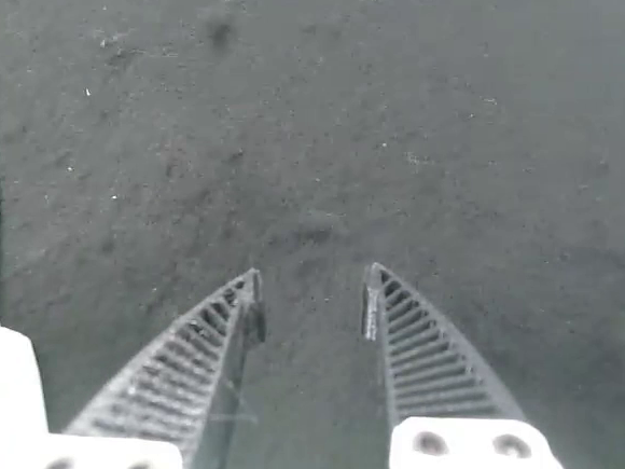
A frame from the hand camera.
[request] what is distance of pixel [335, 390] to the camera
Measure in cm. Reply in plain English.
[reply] Pixel [335, 390] sits 17.7 centimetres from the camera.
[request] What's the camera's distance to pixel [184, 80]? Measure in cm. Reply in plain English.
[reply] Looking through the camera, pixel [184, 80] is about 23.8 centimetres away.
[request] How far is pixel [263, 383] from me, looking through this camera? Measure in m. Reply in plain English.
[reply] The distance from the camera to pixel [263, 383] is 0.177 metres.
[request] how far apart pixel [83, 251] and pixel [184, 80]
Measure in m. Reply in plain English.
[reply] Measured in 3D, the distance from pixel [83, 251] to pixel [184, 80] is 0.096 metres.
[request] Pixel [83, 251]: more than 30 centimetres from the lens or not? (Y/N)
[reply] N.
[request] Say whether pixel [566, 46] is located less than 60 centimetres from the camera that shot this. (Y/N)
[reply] Y.
